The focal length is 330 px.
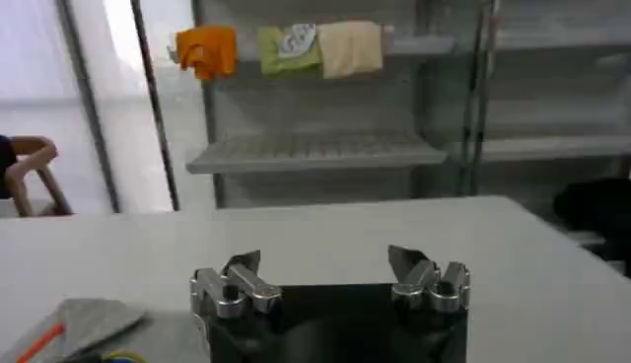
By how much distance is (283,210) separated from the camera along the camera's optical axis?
59.2cm

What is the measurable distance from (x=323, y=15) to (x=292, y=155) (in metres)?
0.624

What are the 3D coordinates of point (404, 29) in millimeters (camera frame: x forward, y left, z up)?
(1353, -356, 660)

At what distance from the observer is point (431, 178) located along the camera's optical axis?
141.2 cm

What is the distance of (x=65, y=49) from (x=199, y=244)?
1713 mm

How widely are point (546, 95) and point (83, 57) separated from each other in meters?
2.187

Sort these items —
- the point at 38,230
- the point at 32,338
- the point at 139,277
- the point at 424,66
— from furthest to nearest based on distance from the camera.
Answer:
the point at 424,66 > the point at 38,230 > the point at 139,277 > the point at 32,338

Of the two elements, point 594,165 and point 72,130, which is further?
point 72,130

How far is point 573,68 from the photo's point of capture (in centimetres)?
138.7

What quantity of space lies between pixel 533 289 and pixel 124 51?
73.46 inches

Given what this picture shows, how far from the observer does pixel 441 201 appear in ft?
1.966

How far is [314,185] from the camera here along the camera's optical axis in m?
1.521

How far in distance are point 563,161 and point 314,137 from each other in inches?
45.43

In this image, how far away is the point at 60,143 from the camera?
5.749 feet

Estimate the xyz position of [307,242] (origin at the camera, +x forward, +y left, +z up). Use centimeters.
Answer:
(48.3, 1.8, -8.0)

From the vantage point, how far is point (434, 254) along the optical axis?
1.449ft

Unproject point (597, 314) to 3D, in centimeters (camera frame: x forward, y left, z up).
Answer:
(32.7, -28.2, -12.8)

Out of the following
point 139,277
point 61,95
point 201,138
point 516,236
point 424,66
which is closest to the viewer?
point 139,277

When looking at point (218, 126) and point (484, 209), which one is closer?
point (484, 209)

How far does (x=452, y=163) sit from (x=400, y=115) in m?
0.421

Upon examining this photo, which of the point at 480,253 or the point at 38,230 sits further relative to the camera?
the point at 38,230

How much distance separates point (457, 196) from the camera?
107.6 centimetres

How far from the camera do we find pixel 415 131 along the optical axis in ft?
4.671
